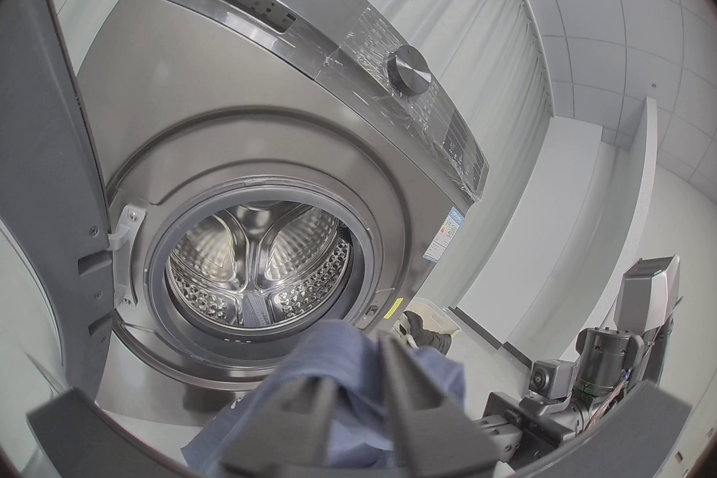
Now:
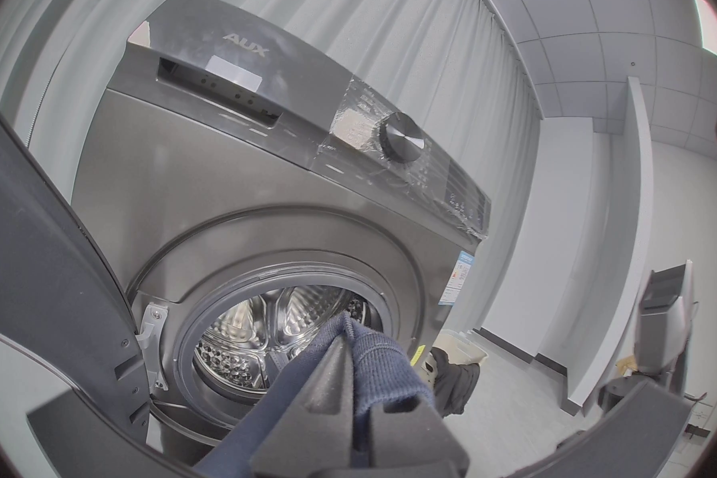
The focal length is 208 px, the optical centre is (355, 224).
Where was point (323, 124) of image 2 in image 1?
[333, 37]
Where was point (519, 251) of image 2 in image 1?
[506, 239]
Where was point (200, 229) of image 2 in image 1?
[193, 124]
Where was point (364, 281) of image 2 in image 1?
[352, 210]
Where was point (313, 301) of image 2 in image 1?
[298, 249]
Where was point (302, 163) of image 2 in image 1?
[307, 71]
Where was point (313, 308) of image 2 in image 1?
[297, 256]
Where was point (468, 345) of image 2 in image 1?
[443, 317]
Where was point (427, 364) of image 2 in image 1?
[401, 326]
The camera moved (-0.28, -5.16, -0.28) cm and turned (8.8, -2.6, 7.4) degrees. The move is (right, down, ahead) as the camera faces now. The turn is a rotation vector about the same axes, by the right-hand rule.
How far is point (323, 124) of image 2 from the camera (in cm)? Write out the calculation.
In image 1: (333, 37)
Lens distortion: too large to triangulate
Depth ≈ 18.4 cm
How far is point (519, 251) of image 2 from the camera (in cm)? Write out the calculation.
In image 1: (506, 239)
Lens distortion: too large to triangulate
Depth ≈ 193.2 cm
